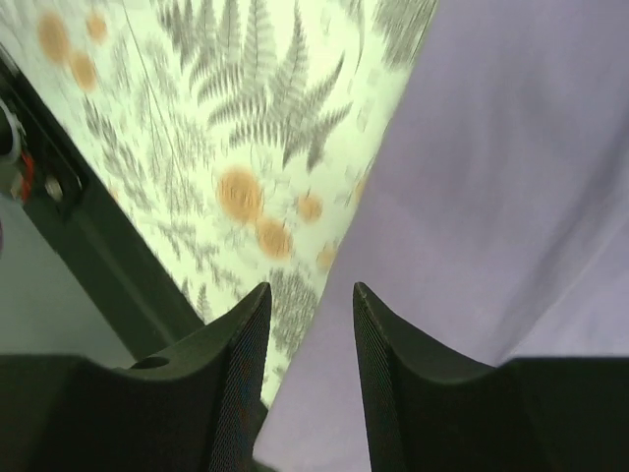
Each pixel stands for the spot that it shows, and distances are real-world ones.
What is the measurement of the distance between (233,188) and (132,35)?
137 millimetres

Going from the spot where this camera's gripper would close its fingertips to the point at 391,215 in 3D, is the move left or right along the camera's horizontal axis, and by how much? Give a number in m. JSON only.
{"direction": "right", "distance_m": 0.048}

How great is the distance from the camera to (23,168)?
37.8 cm

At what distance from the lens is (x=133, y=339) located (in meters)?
0.400

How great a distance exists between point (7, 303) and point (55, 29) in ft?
1.111

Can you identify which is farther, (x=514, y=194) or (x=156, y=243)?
(x=156, y=243)

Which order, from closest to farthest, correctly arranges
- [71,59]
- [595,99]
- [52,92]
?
1. [595,99]
2. [71,59]
3. [52,92]

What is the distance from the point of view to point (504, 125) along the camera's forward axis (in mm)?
198

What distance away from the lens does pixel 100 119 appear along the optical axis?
1.068 feet

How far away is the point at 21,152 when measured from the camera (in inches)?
14.49

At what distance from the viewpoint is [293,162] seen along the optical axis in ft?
0.850

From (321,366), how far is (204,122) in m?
0.203

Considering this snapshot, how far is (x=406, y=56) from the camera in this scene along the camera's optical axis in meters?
0.210

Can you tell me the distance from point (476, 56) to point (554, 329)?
0.500ft

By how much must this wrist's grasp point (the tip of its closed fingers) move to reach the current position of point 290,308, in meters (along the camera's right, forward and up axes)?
(-0.017, 0.149, -0.033)

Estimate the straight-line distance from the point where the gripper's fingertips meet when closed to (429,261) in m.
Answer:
0.108

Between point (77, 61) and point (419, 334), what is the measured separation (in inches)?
14.16

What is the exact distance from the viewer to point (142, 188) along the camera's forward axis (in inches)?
12.92

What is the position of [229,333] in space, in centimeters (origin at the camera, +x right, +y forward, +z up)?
(-2.0, 9.2, -2.2)

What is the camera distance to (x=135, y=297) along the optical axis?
37.8 centimetres

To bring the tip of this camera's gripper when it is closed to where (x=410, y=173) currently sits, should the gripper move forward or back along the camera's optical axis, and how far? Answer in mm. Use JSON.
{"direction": "forward", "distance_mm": 75}

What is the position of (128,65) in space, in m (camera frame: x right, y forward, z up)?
(-0.144, 0.295, 0.135)

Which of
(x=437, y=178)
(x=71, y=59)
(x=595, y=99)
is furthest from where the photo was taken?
(x=71, y=59)

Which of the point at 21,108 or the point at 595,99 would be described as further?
the point at 21,108

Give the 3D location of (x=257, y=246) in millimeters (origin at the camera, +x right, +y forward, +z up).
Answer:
(-43, 293, -4)

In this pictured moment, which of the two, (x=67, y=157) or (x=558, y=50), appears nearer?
(x=558, y=50)

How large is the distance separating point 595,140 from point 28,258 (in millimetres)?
540
